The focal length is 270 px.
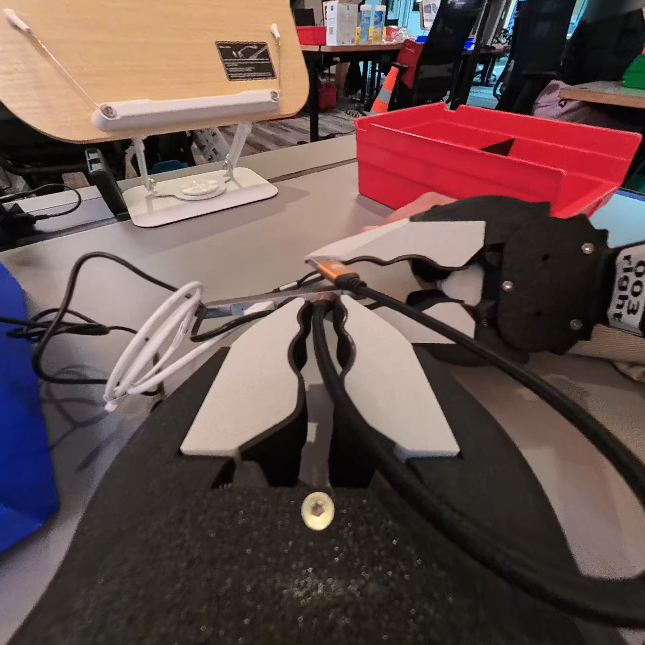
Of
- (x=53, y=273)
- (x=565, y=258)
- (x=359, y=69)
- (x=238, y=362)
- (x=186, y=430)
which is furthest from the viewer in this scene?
(x=359, y=69)

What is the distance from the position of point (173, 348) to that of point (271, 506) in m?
0.170

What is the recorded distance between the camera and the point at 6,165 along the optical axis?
1181 mm

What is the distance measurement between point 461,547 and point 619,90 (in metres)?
1.959

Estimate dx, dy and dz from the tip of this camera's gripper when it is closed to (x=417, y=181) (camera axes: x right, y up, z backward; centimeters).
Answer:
(12.7, 17.6, -21.3)

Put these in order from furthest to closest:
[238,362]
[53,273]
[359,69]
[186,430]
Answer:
[359,69], [53,273], [238,362], [186,430]

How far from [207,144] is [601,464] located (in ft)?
8.229

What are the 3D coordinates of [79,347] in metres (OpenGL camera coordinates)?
(-0.213, -0.022, -0.237)

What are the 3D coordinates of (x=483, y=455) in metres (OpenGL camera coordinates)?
(0.037, -0.030, -0.062)

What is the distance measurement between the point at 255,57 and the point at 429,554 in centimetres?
49.6

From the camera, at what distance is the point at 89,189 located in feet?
1.561

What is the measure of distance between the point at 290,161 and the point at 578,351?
1.900 ft

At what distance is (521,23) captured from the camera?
5.144 feet

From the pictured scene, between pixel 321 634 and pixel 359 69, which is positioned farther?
pixel 359 69

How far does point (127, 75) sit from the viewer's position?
11.24 inches

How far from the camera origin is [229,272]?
12.24 inches

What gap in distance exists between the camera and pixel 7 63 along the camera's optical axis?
0.796 feet

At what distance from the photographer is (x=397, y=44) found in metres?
2.290

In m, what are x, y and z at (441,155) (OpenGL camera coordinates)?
(0.137, 0.192, -0.311)

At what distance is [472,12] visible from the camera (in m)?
2.051

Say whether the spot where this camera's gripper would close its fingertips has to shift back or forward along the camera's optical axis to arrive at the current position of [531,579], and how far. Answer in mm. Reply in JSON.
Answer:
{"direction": "back", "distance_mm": 102}

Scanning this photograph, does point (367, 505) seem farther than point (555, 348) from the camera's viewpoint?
No

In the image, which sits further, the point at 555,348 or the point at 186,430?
the point at 555,348

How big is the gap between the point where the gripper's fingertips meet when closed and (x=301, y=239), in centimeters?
24.2

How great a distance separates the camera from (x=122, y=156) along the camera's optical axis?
4.839ft

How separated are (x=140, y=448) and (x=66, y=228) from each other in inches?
18.81

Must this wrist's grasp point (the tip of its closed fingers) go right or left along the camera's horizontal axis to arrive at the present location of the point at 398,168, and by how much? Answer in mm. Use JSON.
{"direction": "right", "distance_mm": 105}
